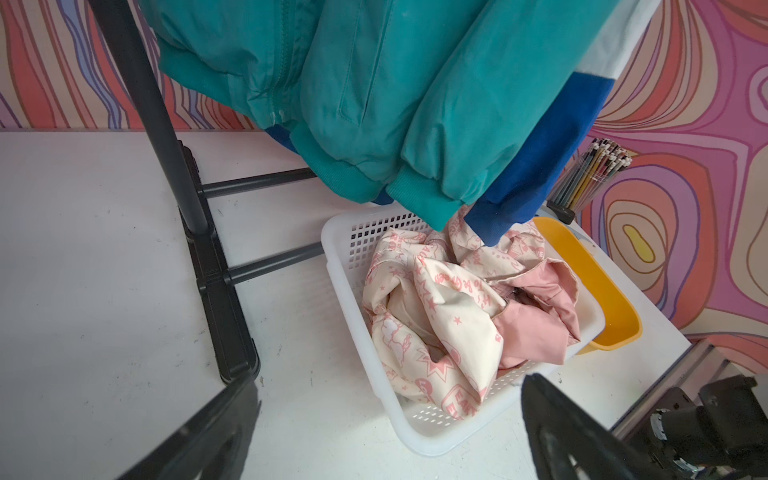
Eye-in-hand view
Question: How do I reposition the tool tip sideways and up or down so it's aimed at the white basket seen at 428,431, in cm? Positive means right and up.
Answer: 3.8, -16.3

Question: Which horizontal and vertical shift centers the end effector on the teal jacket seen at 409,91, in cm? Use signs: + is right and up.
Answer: 1.7, 8.8

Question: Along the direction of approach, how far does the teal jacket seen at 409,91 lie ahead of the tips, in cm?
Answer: 15.1

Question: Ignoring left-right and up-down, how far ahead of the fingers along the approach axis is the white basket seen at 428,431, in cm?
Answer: 7.7

